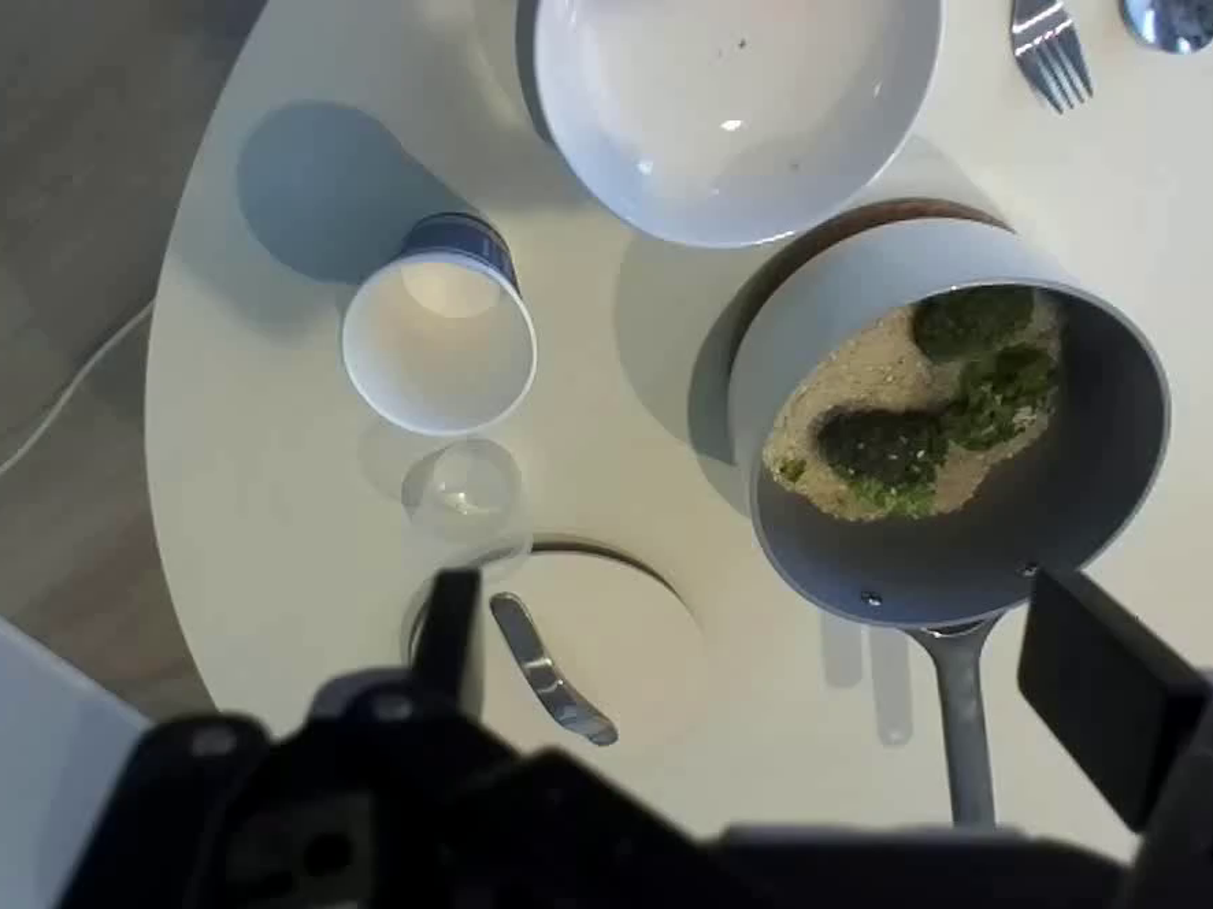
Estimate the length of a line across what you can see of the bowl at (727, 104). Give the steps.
True span ≈ 16.8 cm
Edge pixels: (546, 123), (912, 123)
Apparent span = 912 - 546 = 366 px
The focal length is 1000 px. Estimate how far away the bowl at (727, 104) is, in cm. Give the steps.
Depth = focal length * true span / apparent span = 1000 * 16.8 / 366 = 45.9 cm
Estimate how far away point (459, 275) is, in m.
0.527
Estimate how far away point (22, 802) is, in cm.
142.8
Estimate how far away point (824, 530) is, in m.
0.572
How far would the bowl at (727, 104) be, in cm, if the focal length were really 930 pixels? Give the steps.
Depth = focal length * true span / apparent span = 930 * 16.8 / 366 = 42.7 cm
